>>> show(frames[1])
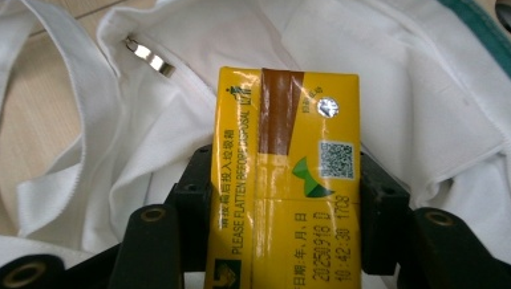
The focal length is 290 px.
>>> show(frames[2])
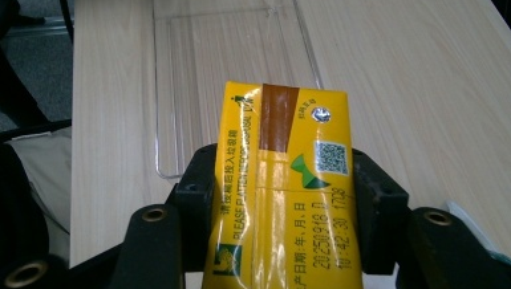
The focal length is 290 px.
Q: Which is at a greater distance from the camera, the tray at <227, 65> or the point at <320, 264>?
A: The tray at <227, 65>
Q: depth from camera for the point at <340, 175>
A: 0.081 meters
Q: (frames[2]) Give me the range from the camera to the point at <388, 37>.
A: 0.406 meters
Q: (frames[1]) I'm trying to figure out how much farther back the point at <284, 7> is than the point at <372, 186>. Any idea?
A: 0.114 meters
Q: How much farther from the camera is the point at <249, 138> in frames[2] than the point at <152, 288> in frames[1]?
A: 0.037 meters
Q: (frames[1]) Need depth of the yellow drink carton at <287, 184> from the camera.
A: 0.077 meters
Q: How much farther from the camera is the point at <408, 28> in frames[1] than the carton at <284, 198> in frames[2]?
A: 0.098 meters
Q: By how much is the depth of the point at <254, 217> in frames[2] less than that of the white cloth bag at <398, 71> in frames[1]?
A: 0.099 meters
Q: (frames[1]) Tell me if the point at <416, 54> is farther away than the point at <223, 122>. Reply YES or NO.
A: YES
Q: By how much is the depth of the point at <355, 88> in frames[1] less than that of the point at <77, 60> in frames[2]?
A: 0.278 meters
